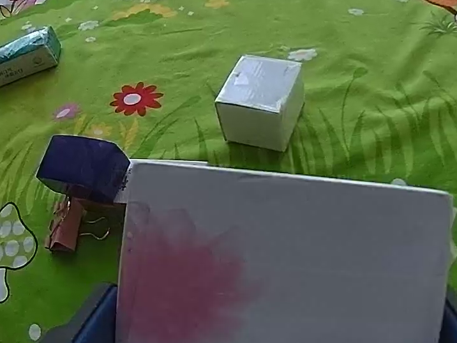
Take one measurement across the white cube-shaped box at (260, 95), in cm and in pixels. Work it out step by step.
True span ≈ 5.4 cm
Edge pixels: (251, 144), (268, 58)
Span in pixels = sqrt((268 - 251)^2 + (144 - 58)^2) = 88 px
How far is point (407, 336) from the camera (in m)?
0.089
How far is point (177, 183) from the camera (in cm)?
10.2
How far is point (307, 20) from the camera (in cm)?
30.8
